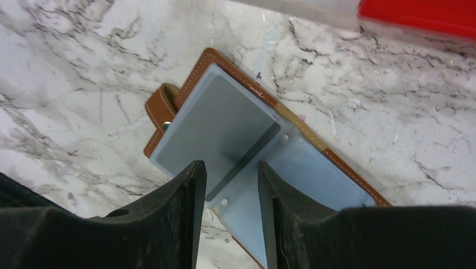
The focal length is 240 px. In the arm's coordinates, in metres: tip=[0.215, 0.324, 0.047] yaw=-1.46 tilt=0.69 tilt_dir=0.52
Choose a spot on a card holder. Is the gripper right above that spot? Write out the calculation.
Card holder: at (232, 128)
Going straight down, the gripper lands at: (241, 155)
Gap right in the picture ≈ -0.006 m
Gap up in the picture ≈ 0.020 m
Picture right, in the arm's axes = (cos(yaw), sin(yaw)) = (cos(-1.46), sin(-1.46)) = (0.111, -0.994)
Picture up, in the arm's axes = (-sin(yaw), cos(yaw)) = (0.994, 0.111)
Move = gap right × picture right + gap up × picture up = -0.006 × (0.111, -0.994) + 0.020 × (0.994, 0.111) = (0.019, 0.008) m
New position = tip + move = (0.215, 0.324) + (0.019, 0.008) = (0.234, 0.332) m
Distance to move = √(0.019² + 0.008²) = 0.021 m
Lined up (within 0.02 m)? 0.021 ≥ 0.02, so no
